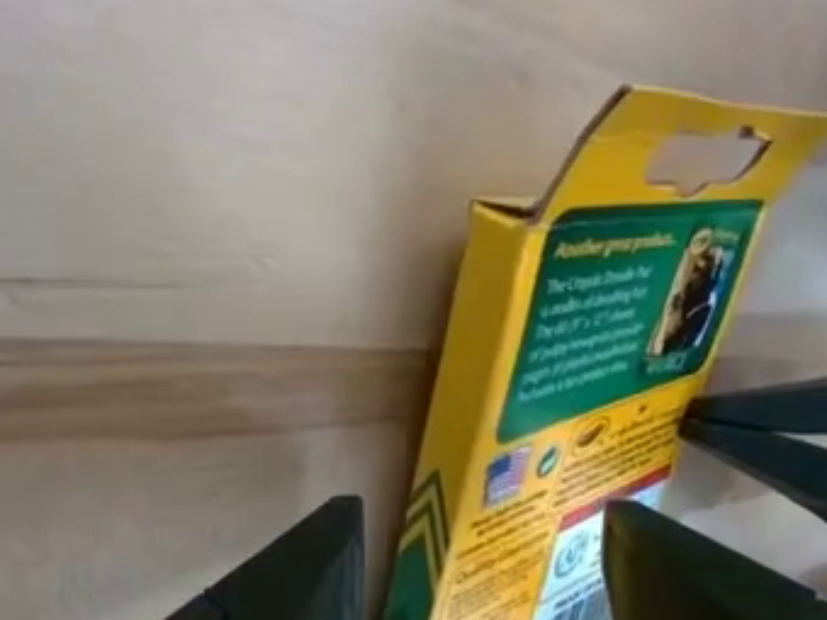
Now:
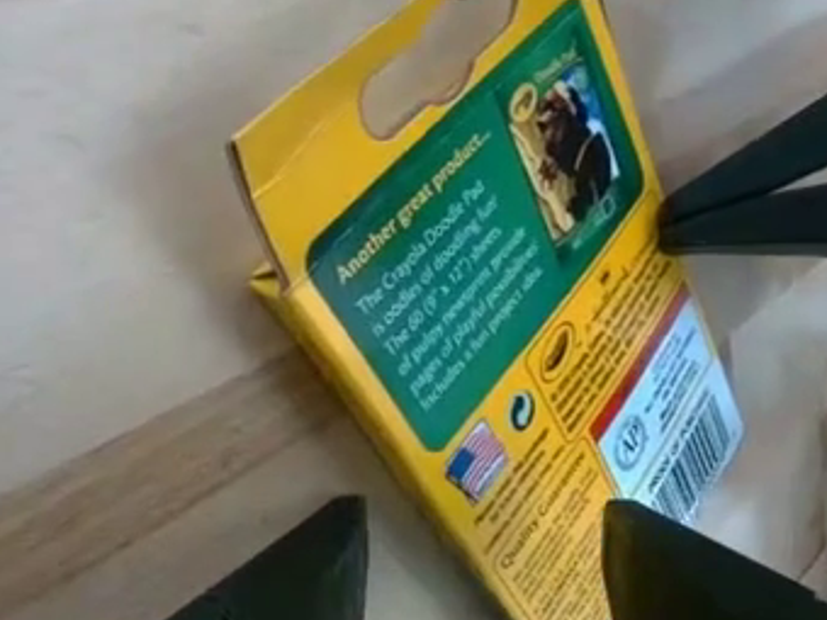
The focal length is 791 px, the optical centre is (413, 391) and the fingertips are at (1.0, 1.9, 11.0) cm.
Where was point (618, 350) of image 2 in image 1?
[612, 471]
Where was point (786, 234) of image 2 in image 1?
[776, 470]
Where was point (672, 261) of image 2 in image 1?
[676, 440]
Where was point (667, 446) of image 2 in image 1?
[585, 581]
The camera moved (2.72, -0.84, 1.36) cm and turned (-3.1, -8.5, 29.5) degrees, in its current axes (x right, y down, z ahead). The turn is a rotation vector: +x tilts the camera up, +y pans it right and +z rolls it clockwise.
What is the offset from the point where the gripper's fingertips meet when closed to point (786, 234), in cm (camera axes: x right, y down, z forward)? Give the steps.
Match in image 1: (776, 470)
Lens distortion: small
Corrected for the turn = (776, 470) rotated by (3.1, 8.5, -29.5) degrees = (905, 197)
Parallax in x = 905 - 786 = 119 px
Pixels from centre = 905 - 413 = 492 px
Depth = (focal length × move right - pixels from centre × move ahead) / parallax = (791 × 2.72 - 492 × 1.36) / 119 = (2151.52 - 669.12) / 119 = 1482.4 / 119 = 12.5 cm
Right of the camera = (x - centre x) × depth / focal length = (786 - 413) × 12.5 / 791 = 5.9 cm
Down from the camera = (y - centre y) × depth / focal length = (234 - 391) × 12.5 / 791 = -2.5 cm
From the fingertips = (right, down, depth) - fingertips = (5.9, -2.5, 12.5) - (1.0, 1.9, 11.0) = (4.9, -4.4, 1.5) cm
Would closing now pinch that exact spot? no
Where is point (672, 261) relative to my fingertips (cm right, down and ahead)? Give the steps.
Match in image 1: (676, 440)
Lens distortion: small
Corrected for the turn = (676, 440) rotated by (3.1, 8.5, -29.5) degrees = (788, 225)
Parallax in x = 788 - 672 = 116 px
Pixels from centre = 788 - 413 = 375 px
Depth = (focal length × move right - pixels from centre × move ahead) / parallax = (791 × 2.72 - 375 × 1.36) / 116 = (2151.52 - 510) / 116 = 1641.52 / 116 = 14.2 cm
Right of the camera = (x - centre x) × depth / focal length = (672 - 413) × 14.2 / 791 = 4.6 cm
Down from the camera = (y - centre y) × depth / focal length = (261 - 391) × 14.2 / 791 = -2.3 cm
From the fingertips = (right, down, depth) - fingertips = (4.6, -2.3, 14.2) - (1.0, 1.9, 11.0) = (3.6, -4.2, 3.2) cm
Would closing now pinch that exact spot? no
